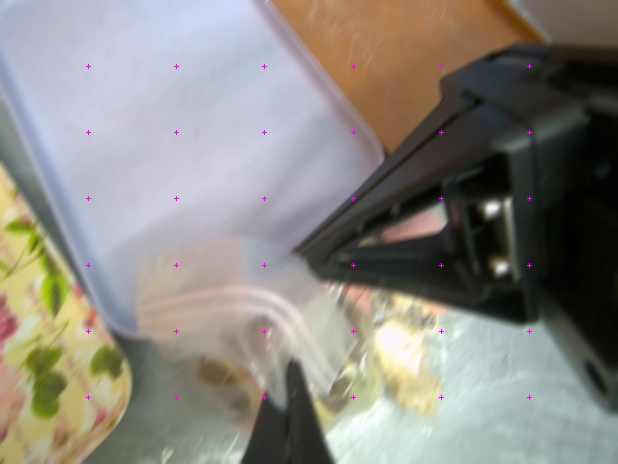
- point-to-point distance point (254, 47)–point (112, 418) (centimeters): 27
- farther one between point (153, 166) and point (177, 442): point (153, 166)
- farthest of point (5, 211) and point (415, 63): point (415, 63)
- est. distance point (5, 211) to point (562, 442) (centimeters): 40
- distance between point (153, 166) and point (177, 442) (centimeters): 17
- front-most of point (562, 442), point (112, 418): point (112, 418)
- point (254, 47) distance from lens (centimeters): 23
